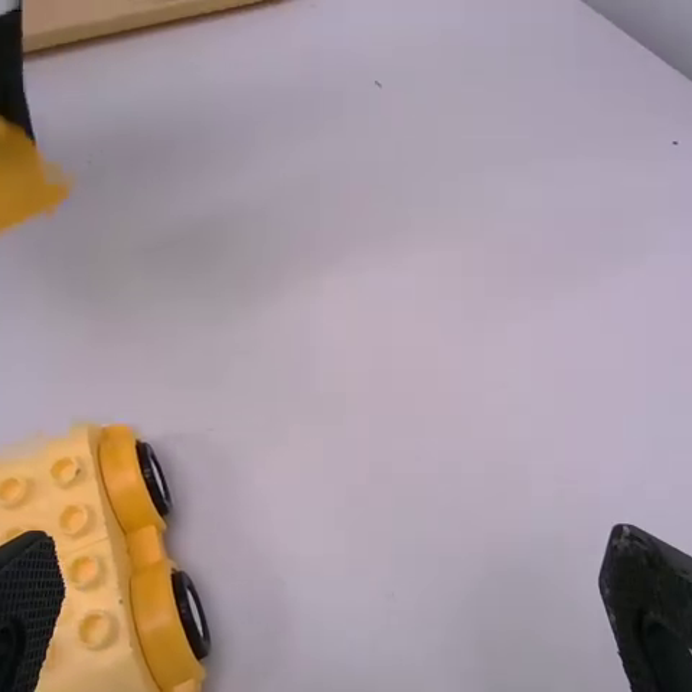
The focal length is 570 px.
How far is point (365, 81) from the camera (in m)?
0.349
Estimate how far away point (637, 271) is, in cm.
26.5
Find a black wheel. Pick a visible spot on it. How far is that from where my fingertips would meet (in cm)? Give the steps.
Where the fingertips would meet: at (328, 560), depth ≈ 9.5 cm
Black wheel: at (193, 619), depth ≈ 16.5 cm
Forward = object depth - fingertip depth = 16.5 - 9.5 = 7.0 cm
Right of the fingertips ≈ -3.9 cm
Down from the fingertips ≈ 4.3 cm
Distance = √(forward² + right² + down²) = √(7.0² + (-3.9)² + 4.3²) = 9.1 cm
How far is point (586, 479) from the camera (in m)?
0.211
